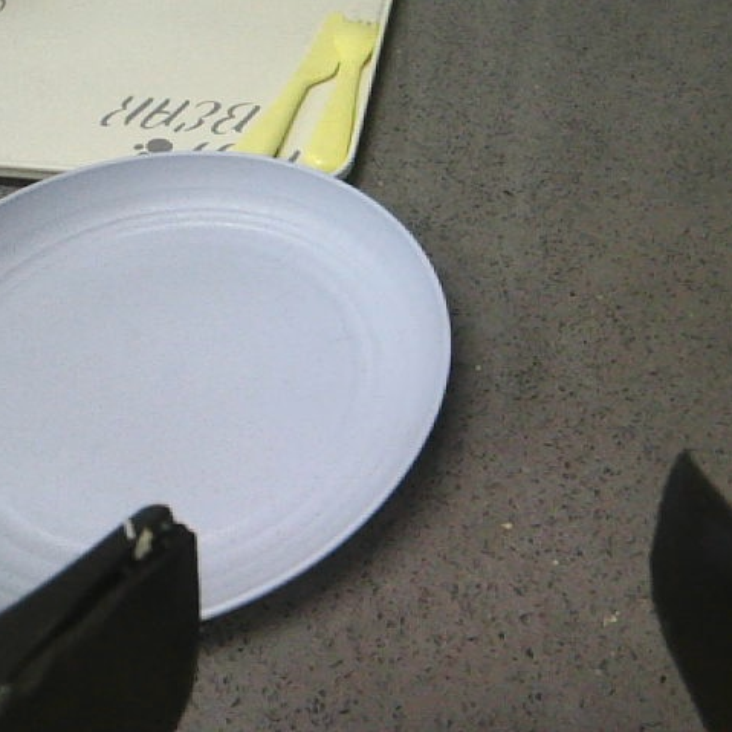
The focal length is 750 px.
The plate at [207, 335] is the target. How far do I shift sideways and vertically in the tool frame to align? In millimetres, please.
left: 89mm; down: 37mm
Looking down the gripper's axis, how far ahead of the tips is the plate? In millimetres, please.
approximately 205mm
